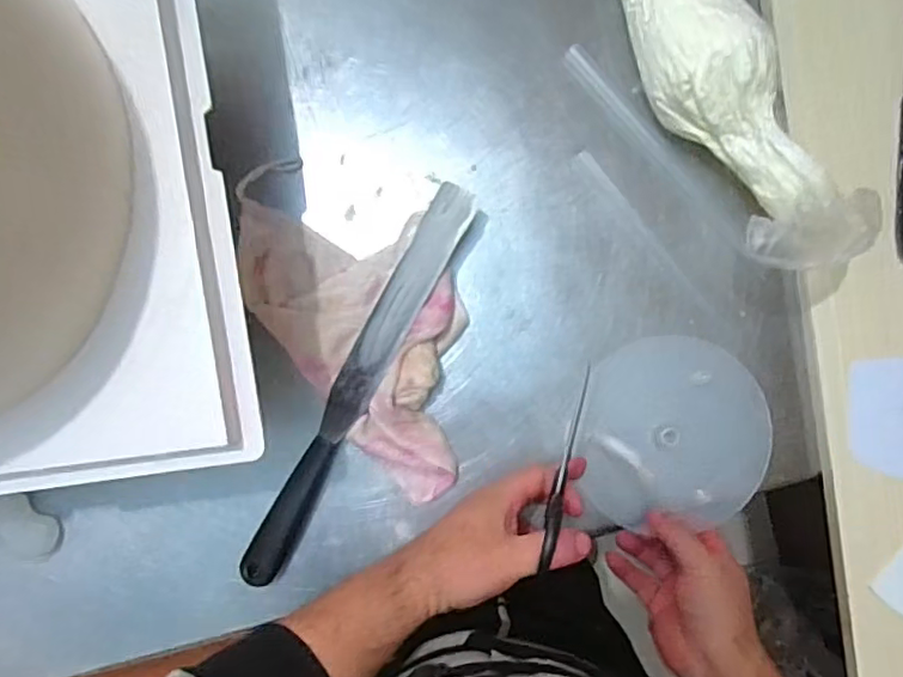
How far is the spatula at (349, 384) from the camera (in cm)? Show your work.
Edge pixels: (465, 190), (245, 584)
Physical size ≈ 32.9 cm
Size in the image = √((465 - 245)² + (584 - 190)²) = 451 px
Focal length ≈ 660 px
Depth = focal length · physical size / size in the image = 660 · 32.9 / 451 = 48.1 cm
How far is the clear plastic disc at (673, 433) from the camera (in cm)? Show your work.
Edge pixels: (576, 433), (773, 433)
Physical size ≈ 15.1 cm
Size in the image = 773 - 576 = 197 px
Depth = focal length · physical size / size in the image = 660 · 15.1 / 197 = 50.6 cm
